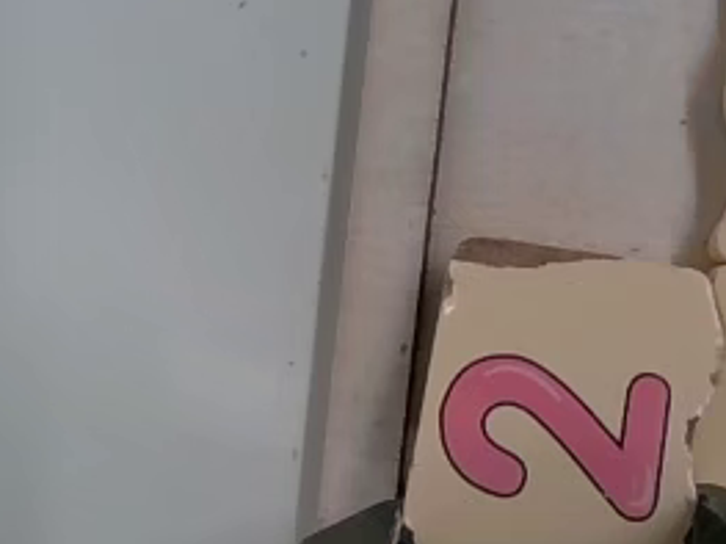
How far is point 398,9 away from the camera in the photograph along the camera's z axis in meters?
0.113

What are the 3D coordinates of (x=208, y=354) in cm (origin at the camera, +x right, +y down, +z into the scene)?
(-1.6, 0.9, 11.5)

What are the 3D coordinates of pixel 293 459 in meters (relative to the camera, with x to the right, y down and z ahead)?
(-0.007, 0.020, 0.112)

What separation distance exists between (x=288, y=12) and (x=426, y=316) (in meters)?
0.034

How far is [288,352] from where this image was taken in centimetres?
11.3

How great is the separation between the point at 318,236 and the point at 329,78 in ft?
0.052

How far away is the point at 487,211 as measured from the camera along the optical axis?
11.0 cm

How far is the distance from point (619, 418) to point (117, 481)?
5.3 centimetres

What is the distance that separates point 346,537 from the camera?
0.279 ft

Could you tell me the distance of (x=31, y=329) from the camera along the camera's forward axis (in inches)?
4.65

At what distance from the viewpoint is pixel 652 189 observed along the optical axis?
0.352 ft

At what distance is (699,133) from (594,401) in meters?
0.029

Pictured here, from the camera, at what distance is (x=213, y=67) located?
117 millimetres

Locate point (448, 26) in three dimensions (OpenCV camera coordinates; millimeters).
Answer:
(9, -24, 112)

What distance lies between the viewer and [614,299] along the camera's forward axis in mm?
101

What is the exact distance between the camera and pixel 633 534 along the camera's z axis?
97 millimetres

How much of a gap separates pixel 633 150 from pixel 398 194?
0.024 meters

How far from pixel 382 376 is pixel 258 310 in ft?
0.049
